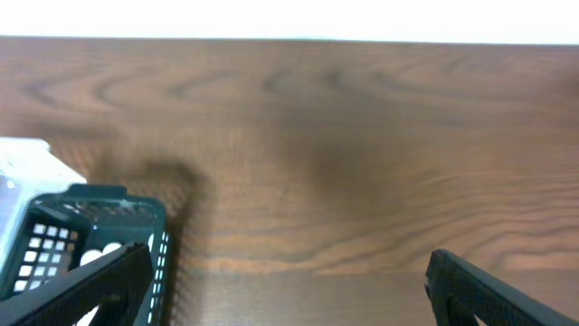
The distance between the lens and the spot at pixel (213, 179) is 37.4 cm.
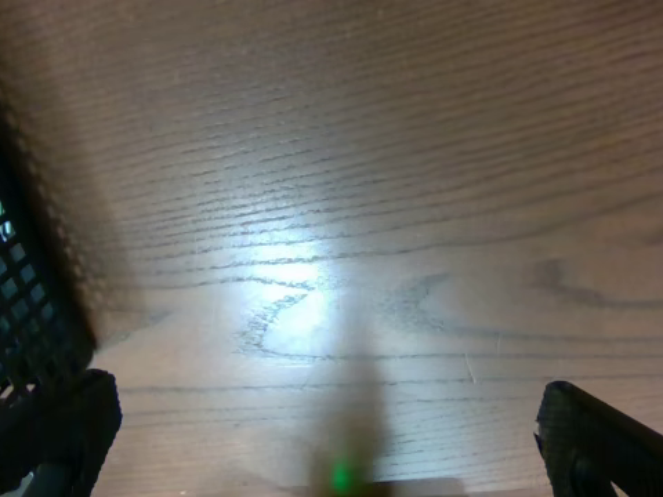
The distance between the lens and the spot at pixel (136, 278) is 25.6 cm.
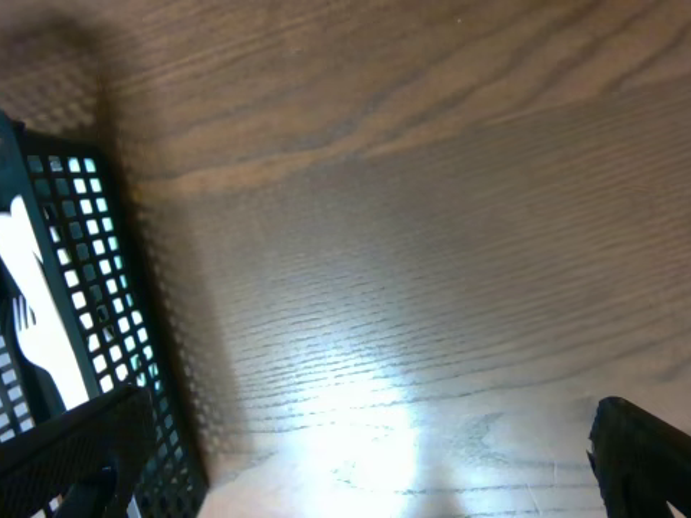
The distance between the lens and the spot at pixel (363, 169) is 28.6 cm.
